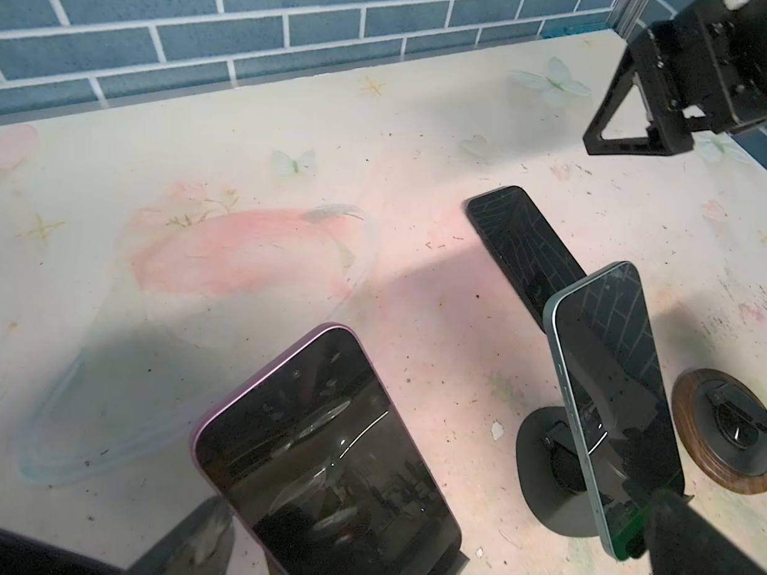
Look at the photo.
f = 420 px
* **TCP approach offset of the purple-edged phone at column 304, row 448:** 6.1cm
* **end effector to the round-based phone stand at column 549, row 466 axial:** 15.2cm
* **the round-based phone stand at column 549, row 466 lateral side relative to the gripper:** right
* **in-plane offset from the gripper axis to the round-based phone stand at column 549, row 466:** right 8.6cm; down 17.0cm
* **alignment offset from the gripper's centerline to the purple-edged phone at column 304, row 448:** left 5.2cm; down 4.9cm
